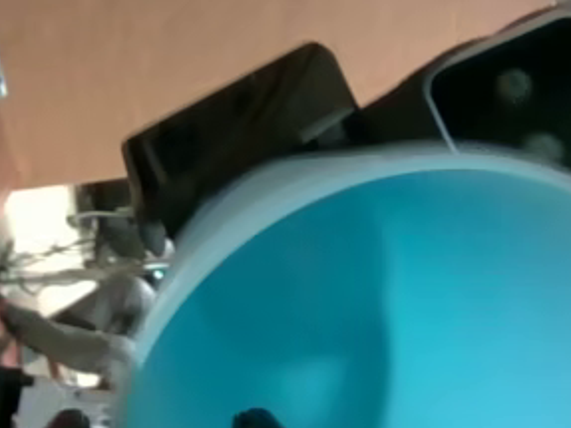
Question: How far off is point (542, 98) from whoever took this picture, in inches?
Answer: Its depth is about 7.0 in.

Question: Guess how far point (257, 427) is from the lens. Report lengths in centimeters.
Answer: 8.5 cm from the camera.

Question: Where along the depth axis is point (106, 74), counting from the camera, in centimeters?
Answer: 87.9 cm, roughly.

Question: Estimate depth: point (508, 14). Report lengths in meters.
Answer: Maybe 0.882 m.

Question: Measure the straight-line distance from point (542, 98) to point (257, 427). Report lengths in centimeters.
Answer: About 12.8 cm apart.

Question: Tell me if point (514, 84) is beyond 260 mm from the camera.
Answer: no

